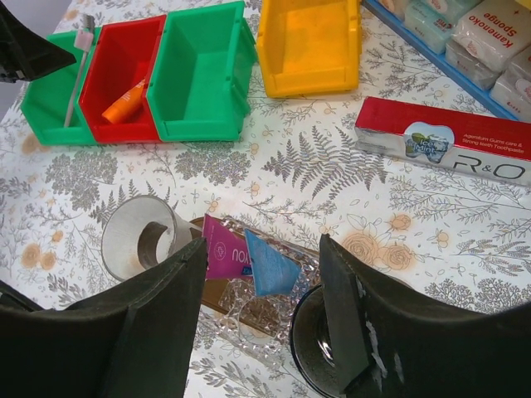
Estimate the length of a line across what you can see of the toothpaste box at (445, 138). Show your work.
Physical size ≈ 5.8 cm
Endpoints: (441, 166), (450, 110)
Size in the image = √((450 − 441)² + (166 − 110)²) = 57 px
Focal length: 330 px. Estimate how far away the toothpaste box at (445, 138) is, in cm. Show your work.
Depth = focal length × physical size ÷ size in the image = 330 × 5.8 ÷ 57 = 33.6 cm
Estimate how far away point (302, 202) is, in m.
0.405
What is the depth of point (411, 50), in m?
0.422
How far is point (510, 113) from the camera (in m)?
0.347
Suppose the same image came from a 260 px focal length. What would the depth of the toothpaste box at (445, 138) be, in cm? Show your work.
Depth = focal length × physical size ÷ size in the image = 260 × 5.8 ÷ 57 = 26.5 cm
